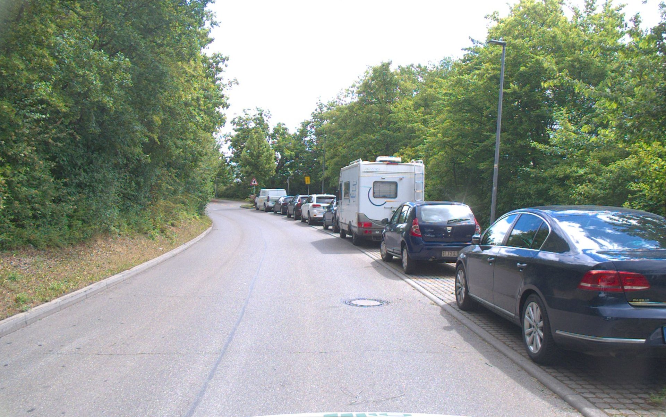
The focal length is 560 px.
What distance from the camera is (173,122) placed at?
17.8 meters

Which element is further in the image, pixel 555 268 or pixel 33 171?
pixel 33 171

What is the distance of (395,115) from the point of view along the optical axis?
41.1m

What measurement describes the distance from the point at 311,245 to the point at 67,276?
1109 centimetres

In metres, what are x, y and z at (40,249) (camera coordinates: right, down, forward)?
(-5.86, 0.83, 11.02)

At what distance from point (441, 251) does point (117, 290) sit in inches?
251

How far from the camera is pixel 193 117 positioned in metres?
17.6

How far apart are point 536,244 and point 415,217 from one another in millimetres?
6289

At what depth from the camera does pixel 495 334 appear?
655cm

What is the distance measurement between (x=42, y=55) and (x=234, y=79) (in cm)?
1487

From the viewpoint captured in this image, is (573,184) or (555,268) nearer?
(555,268)

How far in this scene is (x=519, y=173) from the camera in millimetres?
19036

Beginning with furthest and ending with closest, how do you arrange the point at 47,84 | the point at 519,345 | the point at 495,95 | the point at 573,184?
the point at 495,95 > the point at 573,184 > the point at 47,84 > the point at 519,345

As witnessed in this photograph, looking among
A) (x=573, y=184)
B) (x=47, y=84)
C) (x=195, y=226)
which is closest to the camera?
(x=47, y=84)

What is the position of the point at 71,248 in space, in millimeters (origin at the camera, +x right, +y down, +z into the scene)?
(-5709, 887, 12005)

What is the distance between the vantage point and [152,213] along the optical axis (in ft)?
62.7

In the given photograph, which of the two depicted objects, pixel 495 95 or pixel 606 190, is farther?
pixel 495 95

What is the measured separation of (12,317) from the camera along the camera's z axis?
674 centimetres

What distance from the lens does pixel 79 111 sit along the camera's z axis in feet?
35.4

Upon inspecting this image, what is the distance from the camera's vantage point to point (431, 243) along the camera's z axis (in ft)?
38.6

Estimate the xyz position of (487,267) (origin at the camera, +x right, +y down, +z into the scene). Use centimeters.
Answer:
(189, 75, 713)

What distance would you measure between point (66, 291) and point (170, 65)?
23.4 feet

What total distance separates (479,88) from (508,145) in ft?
12.1
